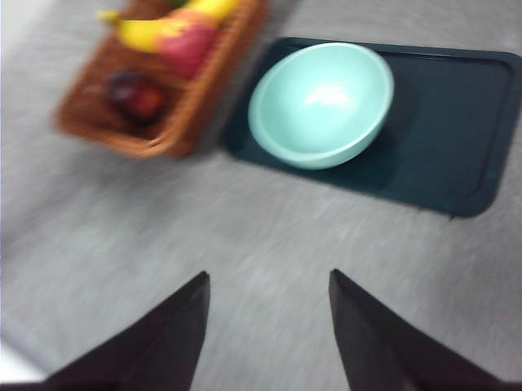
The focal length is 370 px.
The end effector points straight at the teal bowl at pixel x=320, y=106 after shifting 2.1 inches to the right and 0.8 inches up.
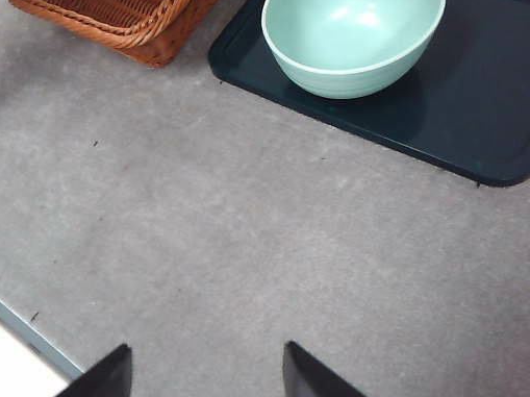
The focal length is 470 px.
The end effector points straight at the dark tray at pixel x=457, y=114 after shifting 6.9 inches to the right and 1.5 inches up.
